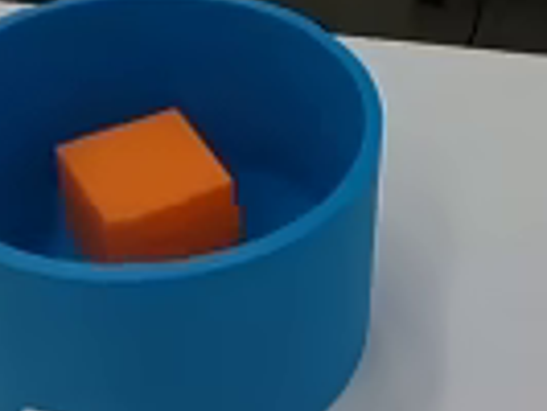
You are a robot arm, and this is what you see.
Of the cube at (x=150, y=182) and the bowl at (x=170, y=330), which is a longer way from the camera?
That's the cube.
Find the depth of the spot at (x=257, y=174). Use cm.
I'd say 54.2 centimetres.
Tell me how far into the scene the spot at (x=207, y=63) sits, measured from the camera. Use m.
It's 0.517 metres away.
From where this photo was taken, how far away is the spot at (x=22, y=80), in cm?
Approximately 49.6 centimetres.
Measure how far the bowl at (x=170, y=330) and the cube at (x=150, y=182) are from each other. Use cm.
About 8.4 centimetres, straight-line.
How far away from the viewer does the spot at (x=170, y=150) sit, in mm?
481 millimetres, roughly.
